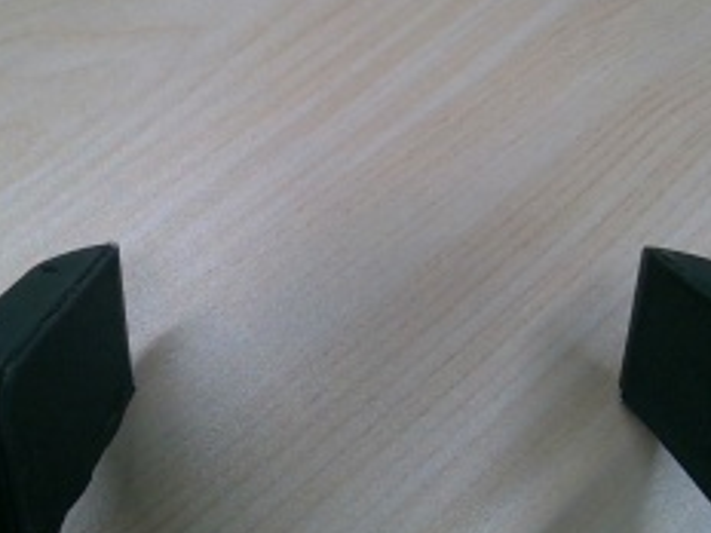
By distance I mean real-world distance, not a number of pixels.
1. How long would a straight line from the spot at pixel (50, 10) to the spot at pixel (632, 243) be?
12.7cm.
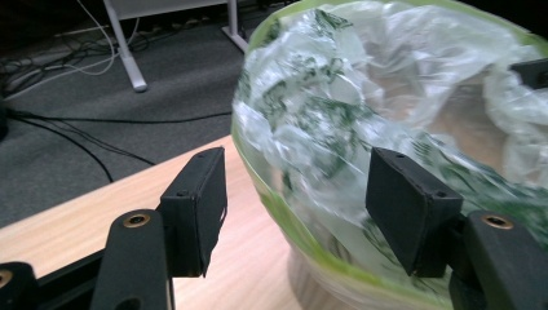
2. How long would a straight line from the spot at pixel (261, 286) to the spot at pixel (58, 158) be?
130.5cm.
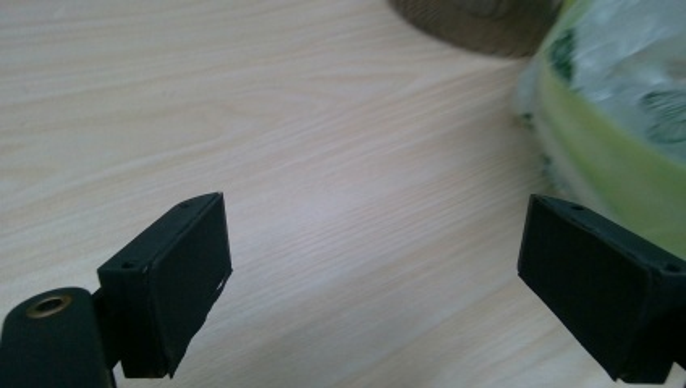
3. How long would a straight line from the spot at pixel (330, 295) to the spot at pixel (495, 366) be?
6.3cm.
